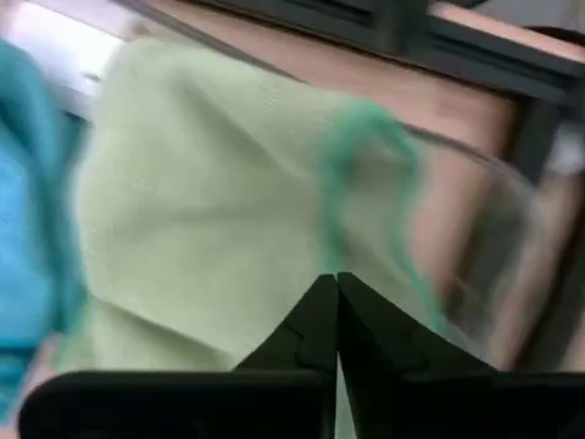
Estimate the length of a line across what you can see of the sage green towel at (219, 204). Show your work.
True span ≈ 15.4 cm
Edges: (76, 203), (411, 206)
Span in the image = √((411 − 76)² + (206 − 203)²) = 335 px
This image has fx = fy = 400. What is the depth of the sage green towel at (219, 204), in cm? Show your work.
Distance from the camera = focal length × true span ÷ span in the image = 400 × 15.4 ÷ 335 = 18.4 cm
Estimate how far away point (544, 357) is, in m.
0.215
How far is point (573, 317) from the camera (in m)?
0.209
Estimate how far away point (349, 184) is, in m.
0.188
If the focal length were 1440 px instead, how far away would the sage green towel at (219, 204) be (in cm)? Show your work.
Distance from the camera = focal length × true span ÷ span in the image = 1440 × 15.4 ÷ 335 = 66.2 cm
